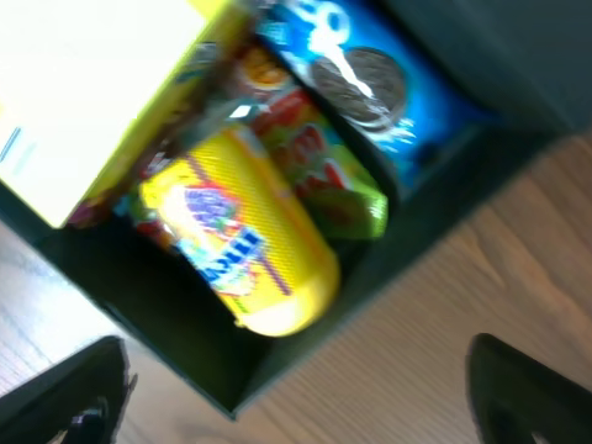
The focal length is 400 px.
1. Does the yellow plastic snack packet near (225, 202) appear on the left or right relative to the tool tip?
left
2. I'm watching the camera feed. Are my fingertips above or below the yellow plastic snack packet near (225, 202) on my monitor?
In the image, the fingertips are below the yellow plastic snack packet near (225, 202).
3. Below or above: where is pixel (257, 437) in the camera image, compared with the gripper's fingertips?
Pixel (257, 437) appears below the gripper's fingertips in the camera image.
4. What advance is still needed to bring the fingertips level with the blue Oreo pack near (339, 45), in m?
It's 0.112 metres.
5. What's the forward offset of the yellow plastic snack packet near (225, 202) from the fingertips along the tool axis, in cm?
7.9 centimetres more.
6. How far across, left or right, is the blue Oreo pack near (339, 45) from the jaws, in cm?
Probably 2.0 centimetres to the right.
